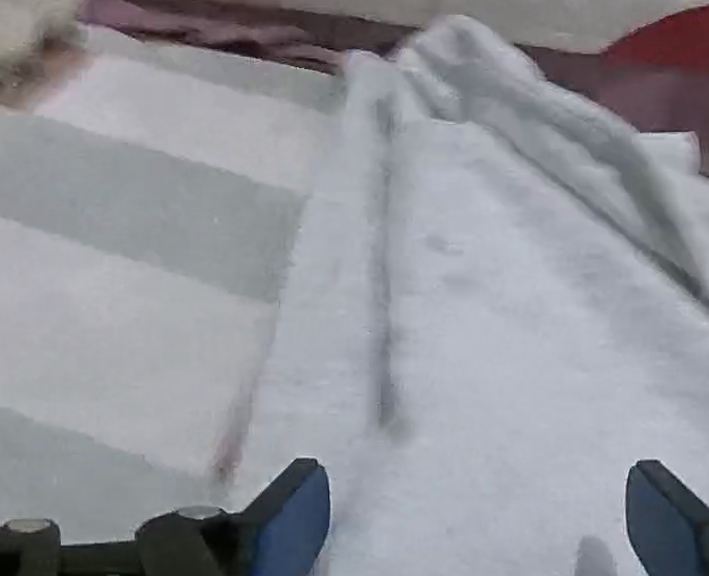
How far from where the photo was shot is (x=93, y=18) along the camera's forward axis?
1.235 ft

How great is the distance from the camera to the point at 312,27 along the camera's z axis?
385 millimetres

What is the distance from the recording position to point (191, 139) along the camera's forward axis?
308 mm

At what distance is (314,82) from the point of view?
36.6cm

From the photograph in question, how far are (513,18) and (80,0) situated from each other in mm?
209

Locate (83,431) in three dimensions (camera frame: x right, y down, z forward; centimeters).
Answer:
(-7.2, 3.7, 19.5)

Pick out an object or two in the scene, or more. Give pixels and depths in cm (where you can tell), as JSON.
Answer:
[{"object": "white garment", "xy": [516, 318]}, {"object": "checked mat", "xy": [45, 235], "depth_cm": 24.8}]

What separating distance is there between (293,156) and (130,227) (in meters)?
0.08

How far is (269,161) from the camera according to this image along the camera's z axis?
0.31 metres

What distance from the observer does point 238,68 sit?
1.190 ft

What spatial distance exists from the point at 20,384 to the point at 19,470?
0.03 meters

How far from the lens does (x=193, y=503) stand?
0.19m

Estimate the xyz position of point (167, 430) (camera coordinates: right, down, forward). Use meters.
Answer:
(-0.050, 0.037, 0.201)

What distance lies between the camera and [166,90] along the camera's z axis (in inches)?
13.14

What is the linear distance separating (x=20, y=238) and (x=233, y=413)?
100 mm
